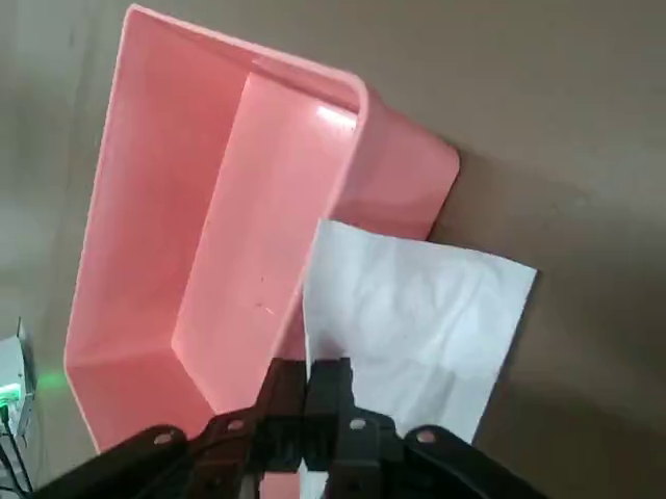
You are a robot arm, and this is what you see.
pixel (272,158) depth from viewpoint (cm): 32.8
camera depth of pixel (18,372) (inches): 32.8
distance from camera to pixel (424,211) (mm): 217
